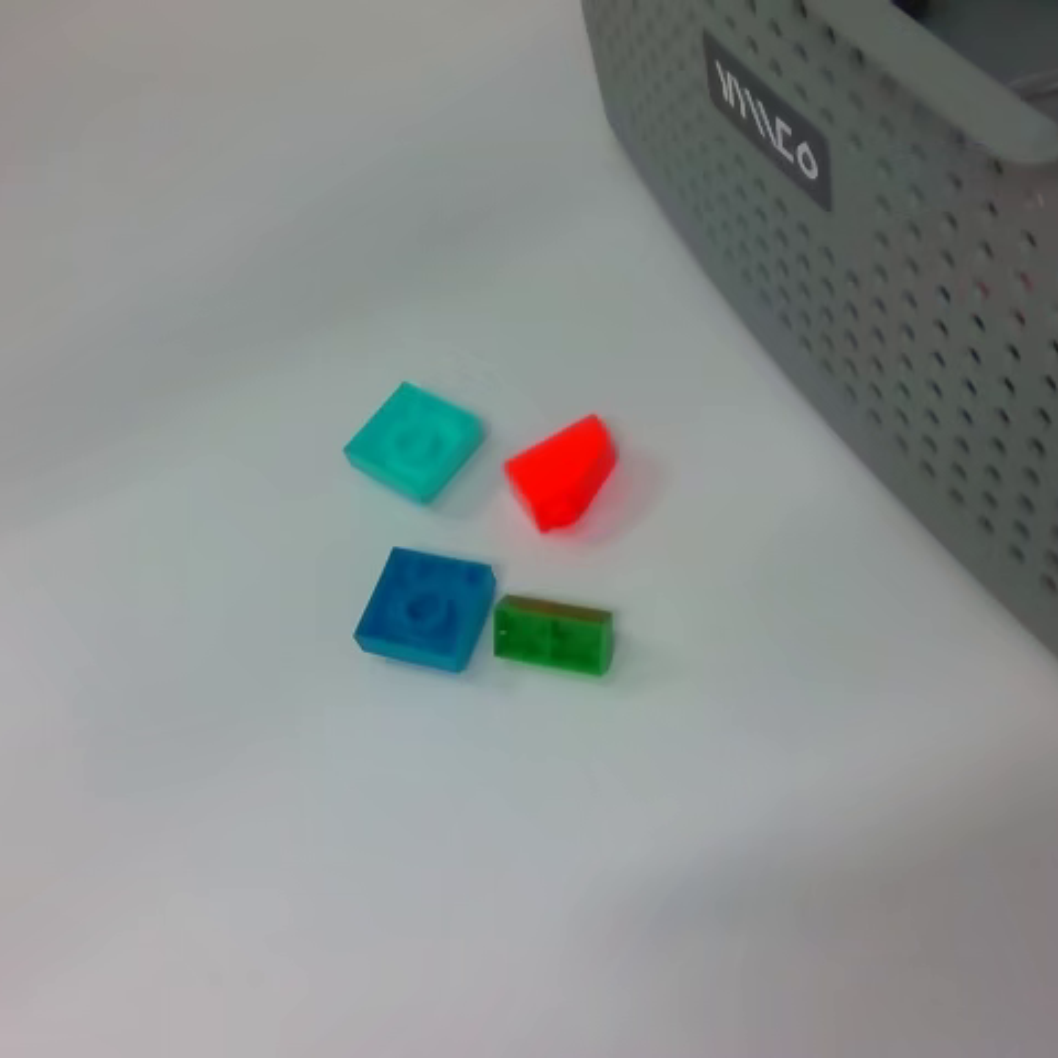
**What's the span of the red block @ (565, 468) along its longest direction? Measure in metres. Roughly is fine. Digits only.**
0.03

**I'm wondering whether the green block @ (565, 638) is less wide than 0.04 meters.**
yes

**How long is the green block @ (565, 638) in reality? Measure in metres. Roughly is fine. Digits only.**
0.03

**ok so the green block @ (565, 638) and the grey-green storage bin @ (909, 221), which one is further away from the camera in this shot**
green block

**The red block @ (565, 468) — how wide is it in reality? Measure in metres. Roughly is fine. Digits only.**
0.02

**what is distance of the red block @ (565, 468) to the camera
Measure in metres. Roughly is fine. Digits only.**
0.39

